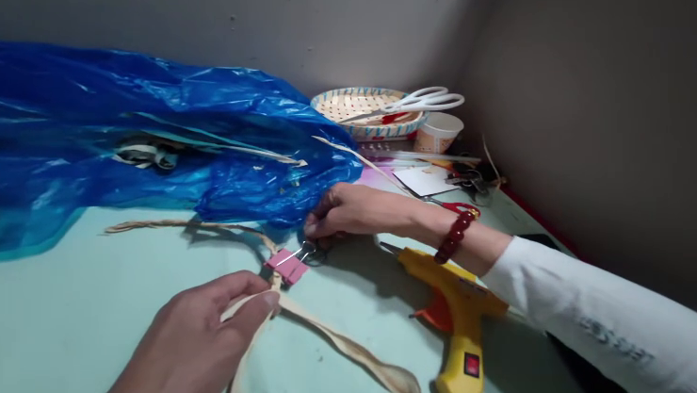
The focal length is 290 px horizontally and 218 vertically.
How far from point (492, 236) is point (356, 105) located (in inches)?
14.17

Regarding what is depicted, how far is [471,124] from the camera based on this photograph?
0.458 meters

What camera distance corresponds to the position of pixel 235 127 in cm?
39.3

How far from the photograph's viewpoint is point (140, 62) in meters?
0.290

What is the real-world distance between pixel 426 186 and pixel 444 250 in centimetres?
20.4

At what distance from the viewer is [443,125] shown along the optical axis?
40.0 cm

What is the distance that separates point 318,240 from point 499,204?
0.244 m

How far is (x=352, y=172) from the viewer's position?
1.023 ft

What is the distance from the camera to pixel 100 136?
0.319 metres

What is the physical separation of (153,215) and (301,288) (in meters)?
0.178

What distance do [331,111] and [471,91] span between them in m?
0.233

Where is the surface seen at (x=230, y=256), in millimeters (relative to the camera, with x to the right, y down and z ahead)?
(-107, 69, 307)

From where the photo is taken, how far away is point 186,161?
42.0 cm

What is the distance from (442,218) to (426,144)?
25.9 centimetres

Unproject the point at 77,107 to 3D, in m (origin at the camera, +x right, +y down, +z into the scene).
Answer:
(-0.273, -0.120, 0.300)

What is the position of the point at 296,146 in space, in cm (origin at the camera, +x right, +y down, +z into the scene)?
(-6.9, -8.7, 38.5)

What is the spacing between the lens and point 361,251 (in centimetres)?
32.0

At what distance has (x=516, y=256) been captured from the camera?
193 mm
